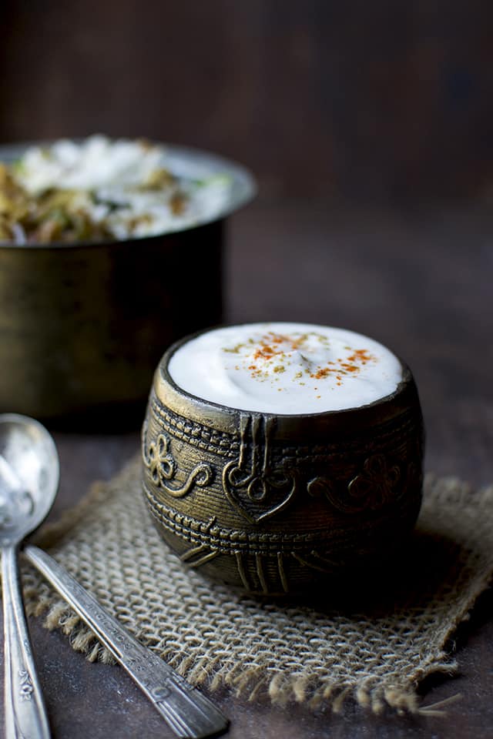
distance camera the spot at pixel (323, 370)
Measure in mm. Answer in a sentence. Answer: The spot at pixel (323, 370) has a depth from the camera of 467 millimetres.
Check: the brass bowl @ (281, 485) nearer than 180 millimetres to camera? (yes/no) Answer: No
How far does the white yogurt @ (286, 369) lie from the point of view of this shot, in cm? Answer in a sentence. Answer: From where the picture was taken, the white yogurt @ (286, 369) is about 46.4 centimetres away.
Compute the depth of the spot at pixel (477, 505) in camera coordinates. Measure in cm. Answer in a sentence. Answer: The spot at pixel (477, 505) has a depth from the camera of 55.3 centimetres.
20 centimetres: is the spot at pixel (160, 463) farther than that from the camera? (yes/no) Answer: Yes
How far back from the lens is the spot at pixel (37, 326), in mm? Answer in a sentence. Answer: In camera coordinates, the spot at pixel (37, 326) has a depth of 611 millimetres.
